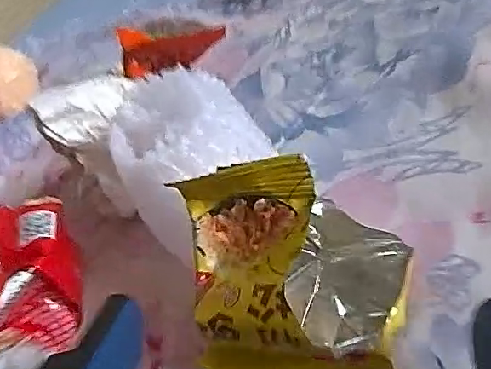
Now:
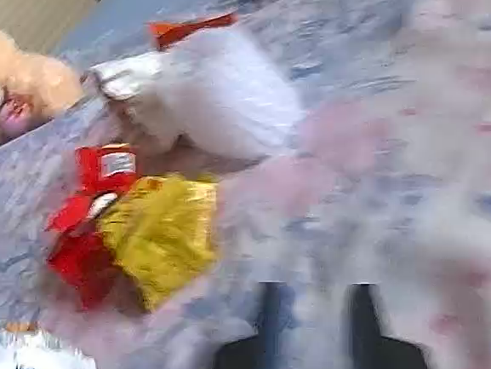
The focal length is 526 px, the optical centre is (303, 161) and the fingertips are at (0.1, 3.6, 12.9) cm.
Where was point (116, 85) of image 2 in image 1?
[58, 127]
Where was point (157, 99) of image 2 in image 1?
[107, 153]
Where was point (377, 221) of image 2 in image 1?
out of view
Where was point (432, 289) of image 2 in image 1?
out of view
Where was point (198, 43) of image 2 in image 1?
[157, 92]
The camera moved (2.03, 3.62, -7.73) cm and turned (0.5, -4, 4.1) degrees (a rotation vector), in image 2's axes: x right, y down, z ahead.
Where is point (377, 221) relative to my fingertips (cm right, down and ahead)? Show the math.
Match in image 1: out of view, so can't triangulate
Estimated depth ≈ 20.1 cm
Right of the camera = (x - centre x) · depth / focal length = (377 - 303) · 20.1 / 526 = 2.8 cm
Down from the camera = (y - centre y) · depth / focal length = (221 - 161) · 20.1 / 526 = 2.3 cm
From the fingertips = (right, down, depth) - fingertips = (2.8, 2.3, 20.1) - (0.1, 3.6, 12.9) = (2.7, -1.3, 7.2) cm
Is that point where the fingertips would close? no
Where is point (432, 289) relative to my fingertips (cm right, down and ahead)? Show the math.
Match in image 1: out of view, so can't triangulate
Estimated depth ≈ 16.9 cm
Right of the camera ≈ 4.3 cm
Down from the camera ≈ 4.3 cm
From the fingertips = (right, down, depth) - fingertips = (4.3, 4.3, 16.9) - (0.1, 3.6, 12.9) = (4.2, 0.7, 4.0) cm
Is that point where the fingertips would close? no
